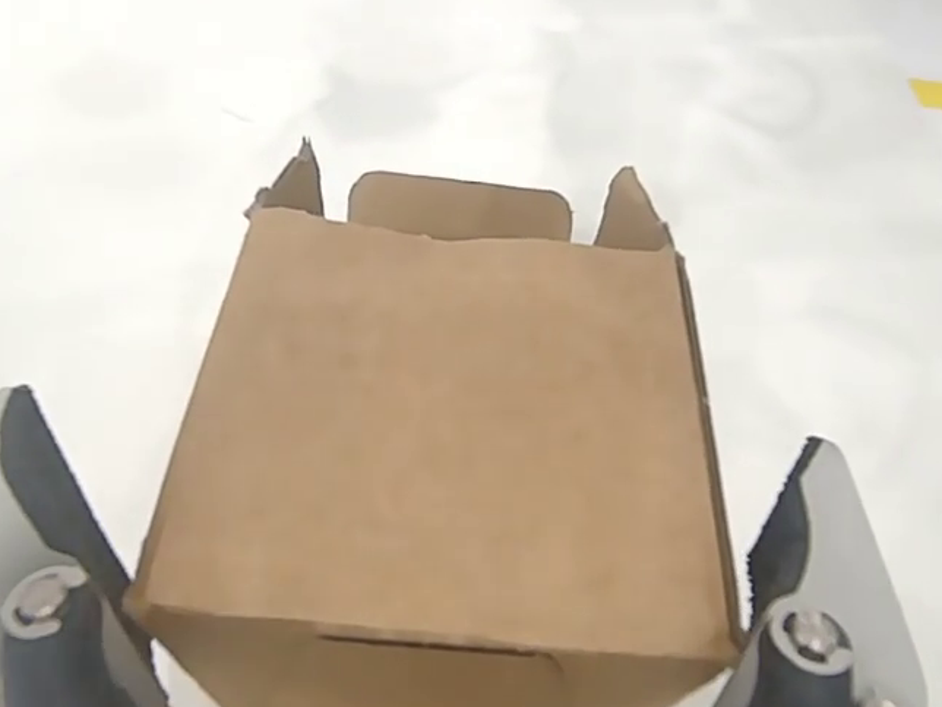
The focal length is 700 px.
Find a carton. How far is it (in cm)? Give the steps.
Location: (432, 445)
Edge pixels: (174, 446), (718, 466)
Apparent size = √((718 − 174)² + (466 − 446)²) = 544 px
Actual size ≈ 8.2 cm
Depth = focal length × actual size ÷ apparent size = 700 × 8.2 ÷ 544 = 10.6 cm
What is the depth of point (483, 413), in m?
0.109
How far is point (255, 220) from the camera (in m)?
0.134
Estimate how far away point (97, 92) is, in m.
0.292
